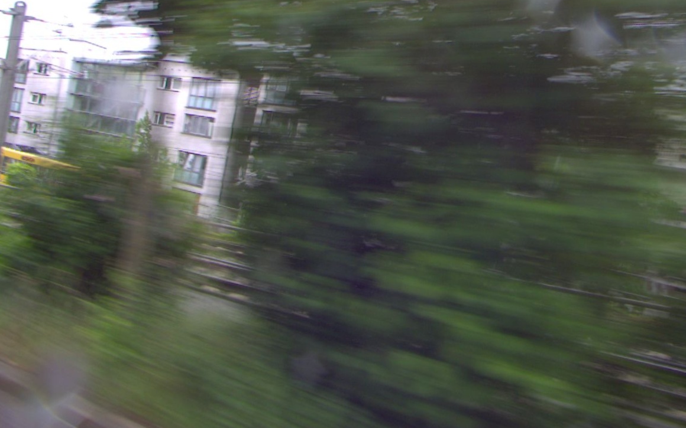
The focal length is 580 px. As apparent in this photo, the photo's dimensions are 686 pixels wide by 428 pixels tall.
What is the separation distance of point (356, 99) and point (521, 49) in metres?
1.02

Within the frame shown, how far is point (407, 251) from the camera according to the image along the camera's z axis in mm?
3111

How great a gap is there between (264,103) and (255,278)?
45.1 inches

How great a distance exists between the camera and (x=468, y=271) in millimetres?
2542

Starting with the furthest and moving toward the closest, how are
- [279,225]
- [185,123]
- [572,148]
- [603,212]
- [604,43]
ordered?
1. [185,123]
2. [279,225]
3. [572,148]
4. [603,212]
5. [604,43]

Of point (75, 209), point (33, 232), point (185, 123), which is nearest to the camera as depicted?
point (33, 232)

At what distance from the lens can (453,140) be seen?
288 centimetres

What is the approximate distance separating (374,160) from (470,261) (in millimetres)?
741

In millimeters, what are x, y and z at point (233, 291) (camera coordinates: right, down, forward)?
(-1799, 1249, 9960)

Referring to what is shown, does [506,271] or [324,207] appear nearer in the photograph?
[506,271]

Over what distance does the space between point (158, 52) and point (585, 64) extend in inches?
155

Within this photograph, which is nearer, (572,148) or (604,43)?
(604,43)

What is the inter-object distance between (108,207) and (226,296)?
380 cm

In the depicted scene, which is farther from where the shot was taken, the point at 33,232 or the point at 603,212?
the point at 33,232

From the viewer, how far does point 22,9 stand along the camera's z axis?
1988cm

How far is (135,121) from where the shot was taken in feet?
155

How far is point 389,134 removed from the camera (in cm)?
321

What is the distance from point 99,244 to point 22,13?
56.7 feet

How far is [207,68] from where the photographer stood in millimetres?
3564

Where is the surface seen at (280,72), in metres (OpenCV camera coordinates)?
(-0.42, -0.92, 4.03)

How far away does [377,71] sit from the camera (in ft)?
8.76

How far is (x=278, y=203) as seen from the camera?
3619 millimetres

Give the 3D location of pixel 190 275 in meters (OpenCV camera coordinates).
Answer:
(-1.42, 0.56, 5.66)
